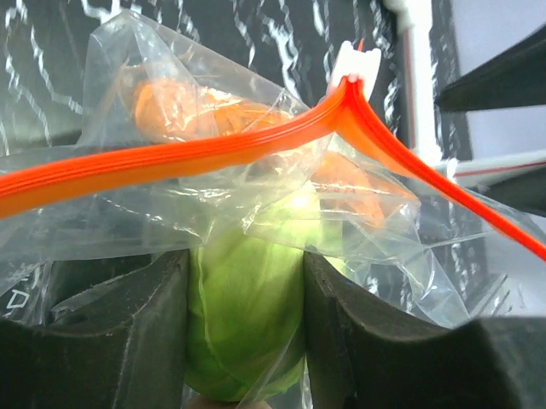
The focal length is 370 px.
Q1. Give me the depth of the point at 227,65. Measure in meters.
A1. 0.232 meters.

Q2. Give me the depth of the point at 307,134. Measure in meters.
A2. 0.126 meters.

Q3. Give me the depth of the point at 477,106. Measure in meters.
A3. 0.184 meters.

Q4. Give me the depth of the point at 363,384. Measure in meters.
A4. 0.065 meters.

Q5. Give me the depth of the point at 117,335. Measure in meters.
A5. 0.061 meters.

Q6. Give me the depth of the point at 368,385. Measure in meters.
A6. 0.062 meters.

